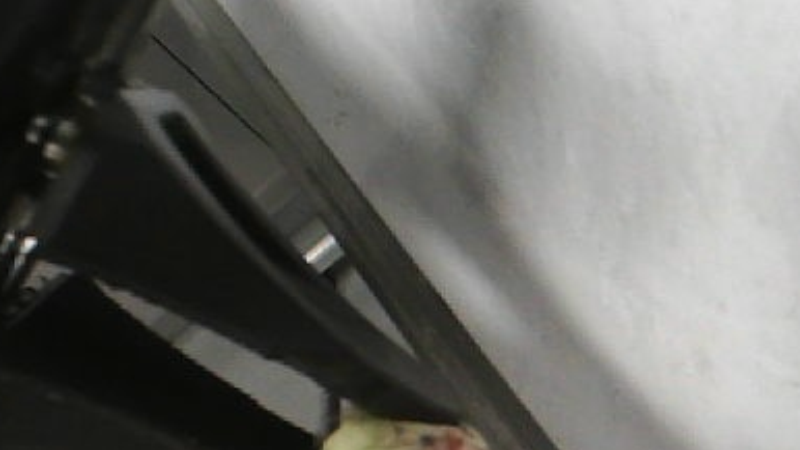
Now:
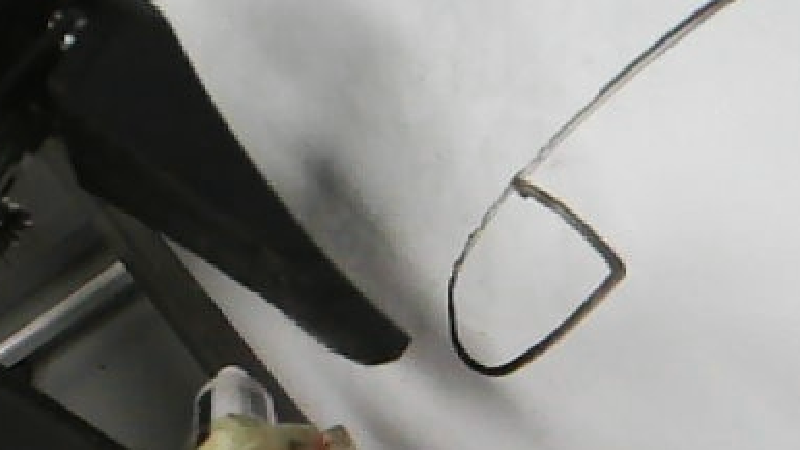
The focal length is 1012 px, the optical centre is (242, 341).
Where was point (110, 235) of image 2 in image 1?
[321, 206]
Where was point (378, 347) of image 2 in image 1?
moved
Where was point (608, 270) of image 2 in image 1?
out of view
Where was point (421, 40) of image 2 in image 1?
out of view
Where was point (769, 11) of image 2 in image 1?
out of view
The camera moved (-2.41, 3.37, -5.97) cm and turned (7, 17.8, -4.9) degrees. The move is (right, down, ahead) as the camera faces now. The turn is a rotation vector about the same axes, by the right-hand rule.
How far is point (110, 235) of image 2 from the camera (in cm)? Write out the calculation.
Match in image 1: (321, 206)
Lens distortion: small
Without the rotation = (321, 206) rotated by (-7, -17.8, 4.9) degrees = (9, 323)
Shift in x = 9 - 110 = -101 px
Pixels from centre = 9 - 242 = -233 px
Depth = (focal length * move right - pixels from centre * move ahead) / shift = (1012 * (-2.41) - (-233) * (-5.97)) / (-101) = (-2438.92 - 1391.01) / (-101) = -3829.93 / (-101) = 37.9 cm
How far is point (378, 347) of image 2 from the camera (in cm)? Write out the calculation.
Match in image 1: it moved, so can't triangulate
Depth by eye ≈ 19.2 cm
